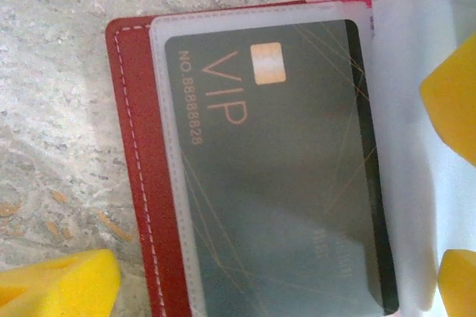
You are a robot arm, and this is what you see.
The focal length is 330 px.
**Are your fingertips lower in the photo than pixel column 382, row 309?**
No.

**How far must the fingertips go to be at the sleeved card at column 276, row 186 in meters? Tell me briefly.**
I estimate 0.024 meters.

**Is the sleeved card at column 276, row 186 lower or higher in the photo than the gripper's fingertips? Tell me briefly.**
The sleeved card at column 276, row 186 is higher in the photo.

